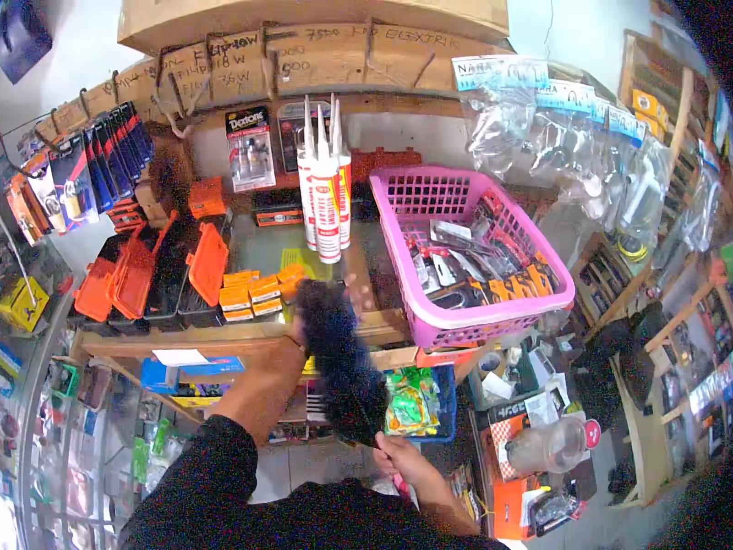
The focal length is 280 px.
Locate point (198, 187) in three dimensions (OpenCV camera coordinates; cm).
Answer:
(-39.2, -21.2, 55.9)

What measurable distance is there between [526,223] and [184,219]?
74.5cm

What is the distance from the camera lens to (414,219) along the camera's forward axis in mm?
680

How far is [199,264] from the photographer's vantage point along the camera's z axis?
390 mm

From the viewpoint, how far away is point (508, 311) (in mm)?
367

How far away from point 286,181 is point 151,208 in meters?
0.336

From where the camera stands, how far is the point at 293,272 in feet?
1.696

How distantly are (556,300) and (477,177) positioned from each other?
1.235ft

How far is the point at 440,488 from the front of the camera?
355 mm

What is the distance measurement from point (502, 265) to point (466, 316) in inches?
9.05

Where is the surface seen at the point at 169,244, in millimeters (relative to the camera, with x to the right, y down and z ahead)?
(-412, -68, 486)

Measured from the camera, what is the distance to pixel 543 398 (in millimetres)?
729

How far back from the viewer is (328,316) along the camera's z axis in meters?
0.447

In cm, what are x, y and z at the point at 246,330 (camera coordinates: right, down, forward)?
(-22.4, 10.5, 48.7)

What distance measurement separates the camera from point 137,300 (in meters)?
0.389

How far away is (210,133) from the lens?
2.615 feet
